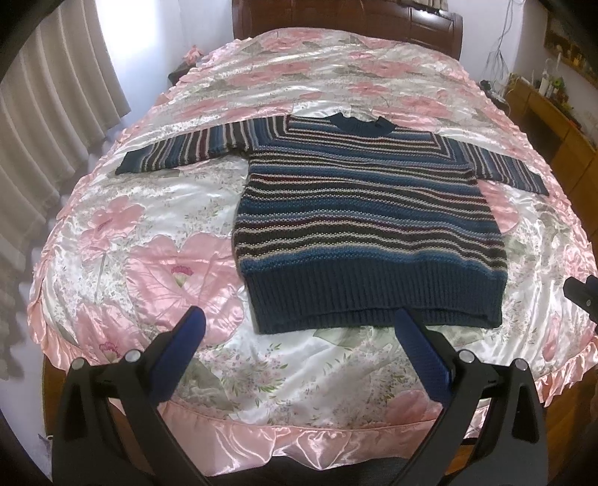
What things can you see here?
A striped sweater, a bed with a floral cover and a dark wooden headboard, a pale curtain, wooden furniture, and black gripper fingers with blue pads.
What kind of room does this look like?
A bedroom
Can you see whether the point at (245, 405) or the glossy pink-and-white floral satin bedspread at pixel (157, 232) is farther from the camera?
The glossy pink-and-white floral satin bedspread at pixel (157, 232)
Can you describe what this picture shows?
A dark blue striped knit sweater is spread out flat on a bed with a shiny pink-and-white floral cover, with a gripper's two fingers in the foreground.
